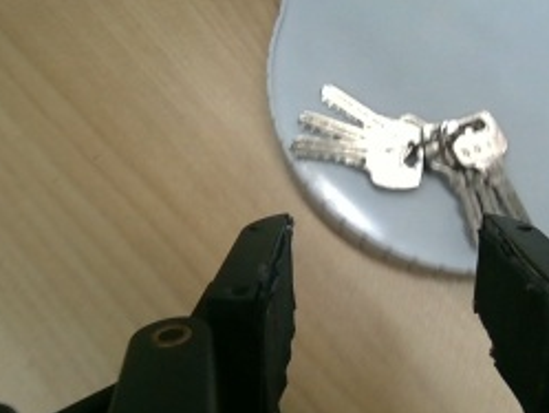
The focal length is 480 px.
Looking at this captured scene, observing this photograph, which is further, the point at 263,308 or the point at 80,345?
the point at 80,345

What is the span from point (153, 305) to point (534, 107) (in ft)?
0.56

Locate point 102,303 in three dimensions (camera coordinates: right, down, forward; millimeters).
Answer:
(-65, 38, 195)

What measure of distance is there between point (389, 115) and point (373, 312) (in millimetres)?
78

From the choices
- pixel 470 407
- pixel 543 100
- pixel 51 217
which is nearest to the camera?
pixel 470 407

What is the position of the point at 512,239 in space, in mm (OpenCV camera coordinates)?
(45, 6, 85)

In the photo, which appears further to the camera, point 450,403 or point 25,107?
point 25,107

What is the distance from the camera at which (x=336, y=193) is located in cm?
18.0

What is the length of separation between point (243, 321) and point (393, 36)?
6.46 inches

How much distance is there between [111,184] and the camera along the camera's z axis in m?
0.21

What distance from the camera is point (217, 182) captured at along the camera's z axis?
0.668 feet

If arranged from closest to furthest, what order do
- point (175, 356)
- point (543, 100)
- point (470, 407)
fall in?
point (175, 356) < point (470, 407) < point (543, 100)

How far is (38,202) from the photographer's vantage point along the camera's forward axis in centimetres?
21.2

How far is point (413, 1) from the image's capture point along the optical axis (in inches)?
8.04

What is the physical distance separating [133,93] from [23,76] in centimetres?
5.1

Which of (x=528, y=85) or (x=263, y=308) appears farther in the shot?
(x=528, y=85)

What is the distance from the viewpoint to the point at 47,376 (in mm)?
189

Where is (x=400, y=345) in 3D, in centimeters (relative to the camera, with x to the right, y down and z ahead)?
(4.7, 5.2, 17.3)

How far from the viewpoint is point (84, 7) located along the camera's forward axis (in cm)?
24.0

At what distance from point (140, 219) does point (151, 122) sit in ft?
0.14

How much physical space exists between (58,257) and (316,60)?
0.426 ft

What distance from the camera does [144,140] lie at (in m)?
0.21

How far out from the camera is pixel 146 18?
0.23 m
